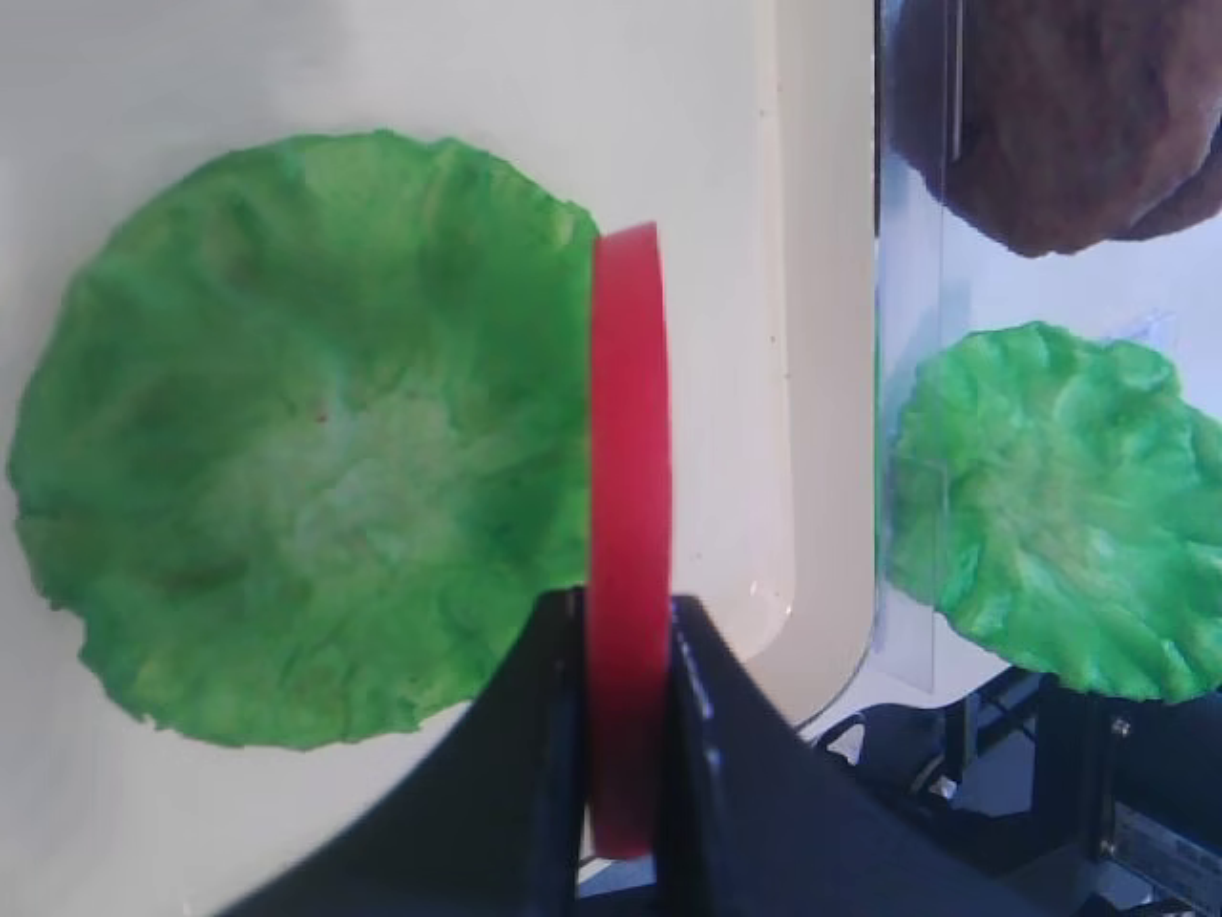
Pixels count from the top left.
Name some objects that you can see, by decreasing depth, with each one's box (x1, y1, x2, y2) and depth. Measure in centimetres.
clear plastic container: [871, 0, 1222, 692], 29.7 cm
green lettuce leaf: [888, 323, 1222, 701], 27.1 cm
white tray: [0, 0, 873, 917], 23.1 cm
green lettuce leaf: [8, 132, 596, 749], 17.0 cm

